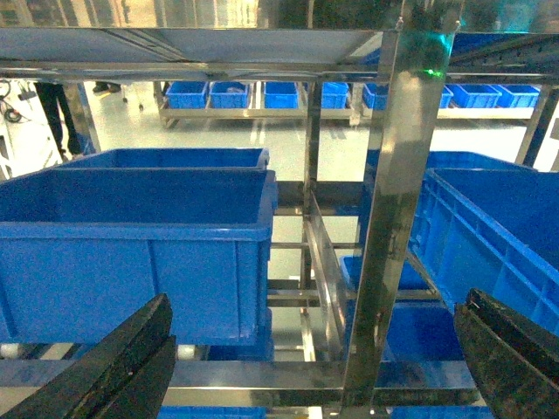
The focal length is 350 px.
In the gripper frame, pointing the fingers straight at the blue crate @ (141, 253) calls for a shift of 17.8 cm to the left and 17.3 cm down.
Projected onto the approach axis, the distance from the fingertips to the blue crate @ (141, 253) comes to 25.8 cm.
